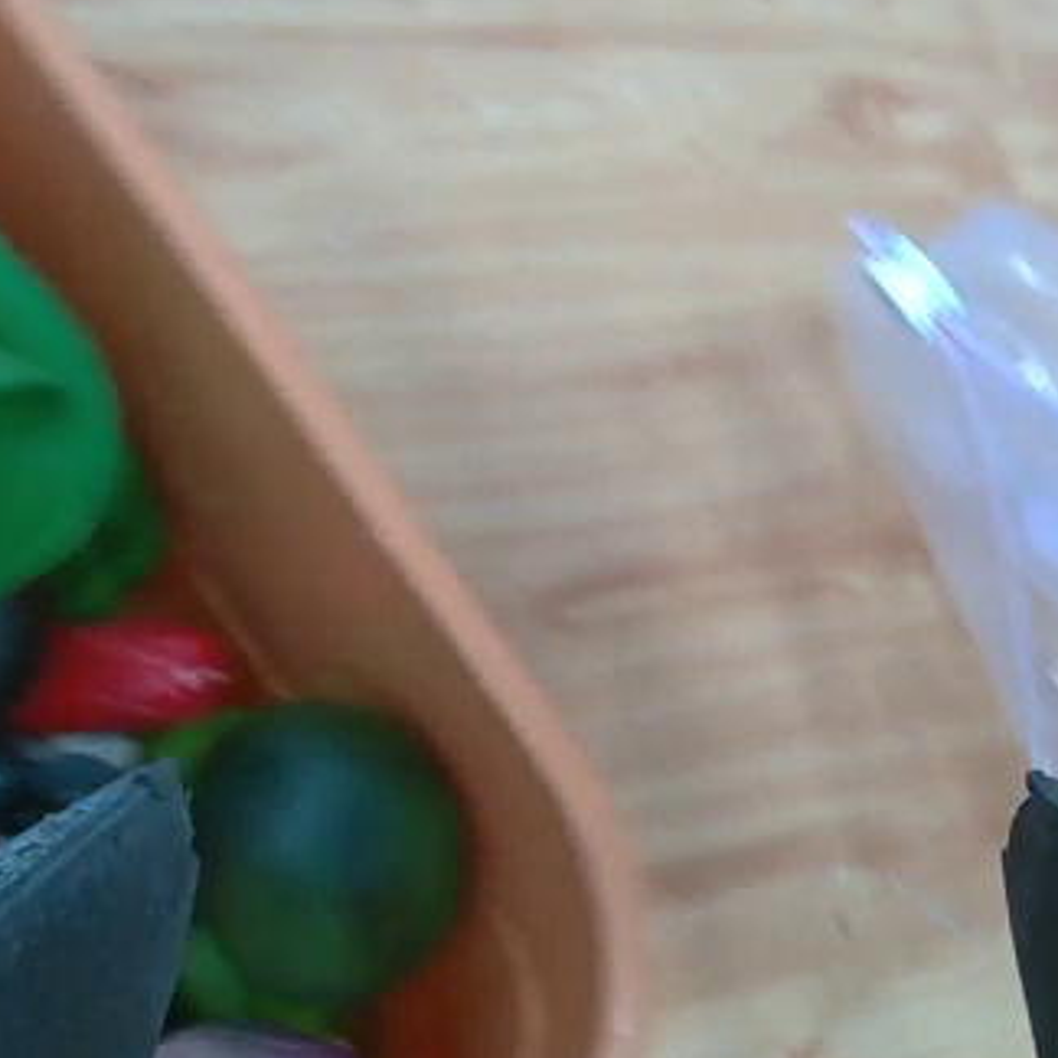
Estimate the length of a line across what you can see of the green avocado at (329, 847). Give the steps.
True size: about 5.9 cm
Edges: (329, 703), (329, 1010)
Apparent size = 1010 - 703 = 307 px
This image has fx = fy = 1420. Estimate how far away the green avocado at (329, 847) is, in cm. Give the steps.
Distance from the camera = focal length * true size / apparent size = 1420 * 5.9 / 307 = 27.3 cm
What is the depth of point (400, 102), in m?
0.505
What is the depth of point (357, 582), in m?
0.285
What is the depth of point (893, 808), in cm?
46.8
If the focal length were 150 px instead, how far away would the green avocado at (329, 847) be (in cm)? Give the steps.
Distance from the camera = focal length * true size / apparent size = 150 * 5.9 / 307 = 2.9 cm
